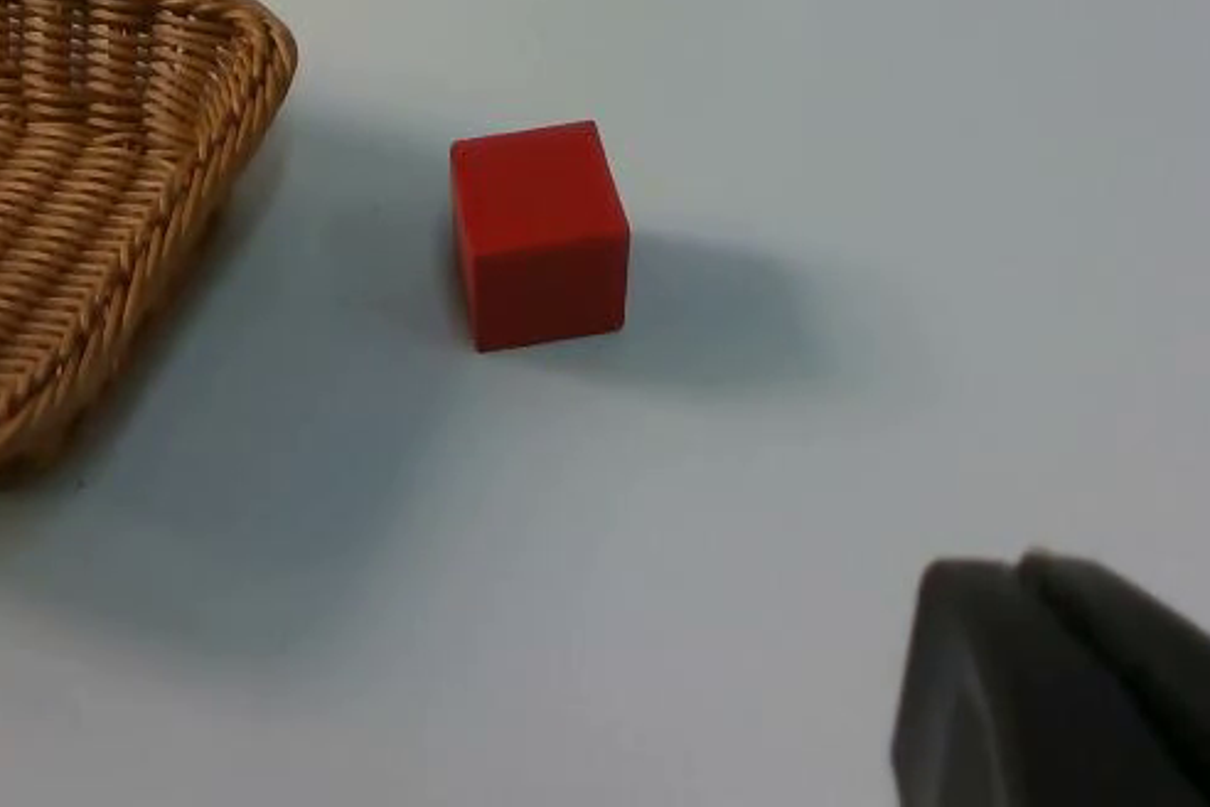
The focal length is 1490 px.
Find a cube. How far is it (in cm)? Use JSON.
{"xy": [539, 232], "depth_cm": 46.0}
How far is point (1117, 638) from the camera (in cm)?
10.4
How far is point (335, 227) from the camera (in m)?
0.534
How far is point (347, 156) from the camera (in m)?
0.558
